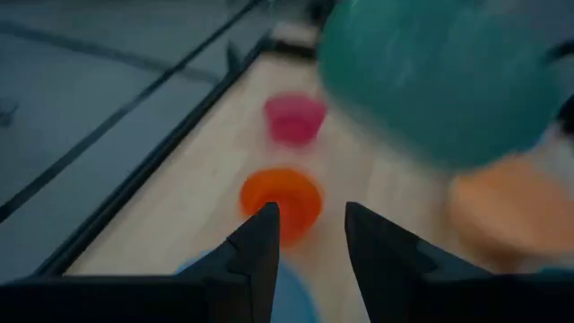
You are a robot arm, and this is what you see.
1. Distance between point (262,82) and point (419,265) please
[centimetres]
roughly 66.2 cm
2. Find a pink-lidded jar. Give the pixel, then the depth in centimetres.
I can't tell, because I don't see any pink-lidded jar.
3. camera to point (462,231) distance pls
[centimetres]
Roughly 42.6 cm.
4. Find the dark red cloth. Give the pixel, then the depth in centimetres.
I can't see the dark red cloth here.
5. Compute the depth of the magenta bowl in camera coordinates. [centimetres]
Approximately 59.1 cm.
